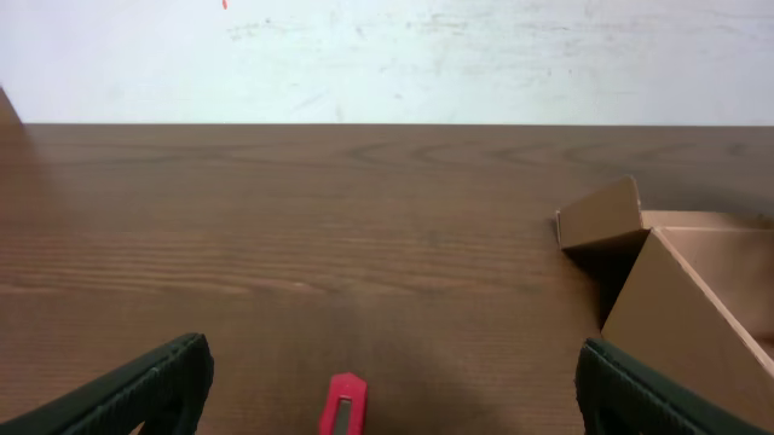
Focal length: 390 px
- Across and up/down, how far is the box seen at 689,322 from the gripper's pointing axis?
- 158mm to the right; 67mm down.
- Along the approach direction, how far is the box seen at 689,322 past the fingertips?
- 90mm.
